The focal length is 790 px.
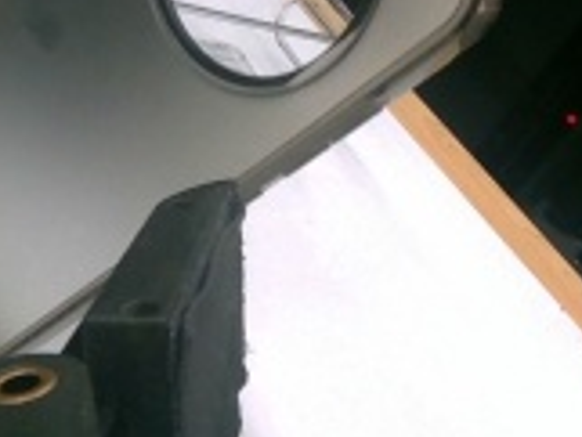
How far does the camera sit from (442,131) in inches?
23.50

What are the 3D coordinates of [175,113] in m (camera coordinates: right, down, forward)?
(-0.025, -0.023, 0.171)

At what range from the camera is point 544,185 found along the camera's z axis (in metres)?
1.651

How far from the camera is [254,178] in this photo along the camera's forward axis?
16.5 centimetres

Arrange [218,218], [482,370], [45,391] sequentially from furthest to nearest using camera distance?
[482,370], [218,218], [45,391]

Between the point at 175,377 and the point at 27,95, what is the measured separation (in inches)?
5.28

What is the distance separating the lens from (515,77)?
1.555 metres

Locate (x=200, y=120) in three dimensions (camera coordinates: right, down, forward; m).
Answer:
(-0.019, -0.021, 0.169)

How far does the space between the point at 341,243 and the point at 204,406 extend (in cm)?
31.3

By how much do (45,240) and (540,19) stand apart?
1461mm

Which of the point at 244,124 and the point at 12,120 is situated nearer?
the point at 244,124

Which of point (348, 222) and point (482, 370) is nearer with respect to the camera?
point (482, 370)

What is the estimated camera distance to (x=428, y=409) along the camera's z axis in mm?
335

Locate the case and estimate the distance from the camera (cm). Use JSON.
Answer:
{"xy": [59, 99], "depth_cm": 18.4}

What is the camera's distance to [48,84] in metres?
0.185

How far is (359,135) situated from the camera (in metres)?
0.494

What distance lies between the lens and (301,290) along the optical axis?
0.351m

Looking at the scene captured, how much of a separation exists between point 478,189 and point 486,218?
0.032 metres
